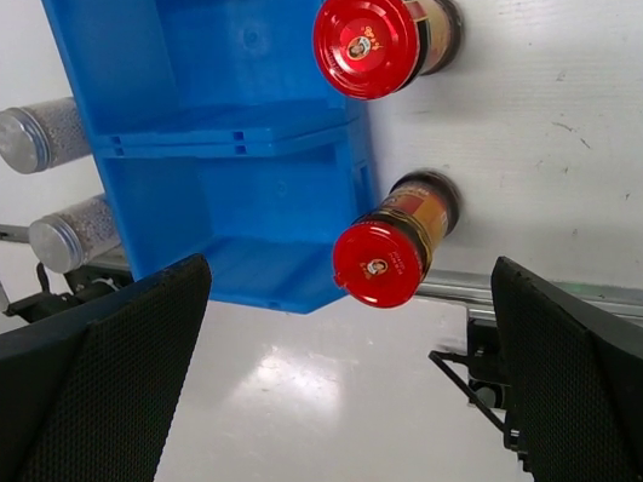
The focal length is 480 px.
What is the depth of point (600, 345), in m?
0.080
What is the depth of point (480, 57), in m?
0.381
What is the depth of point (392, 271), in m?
0.328
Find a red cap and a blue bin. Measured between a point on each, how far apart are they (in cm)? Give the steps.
Red cap: at (378, 265), depth ≈ 33.0 cm
Blue bin: at (195, 28), depth ≈ 47.3 cm
Offset in the image plane ≈ 28.6 cm
Depth offset = 47.3 - 33.0 = 14.3 cm
Total distance = √(offset in the image plane² + depth offset²) = √(28.6² + 14.3²) = 32.0 cm
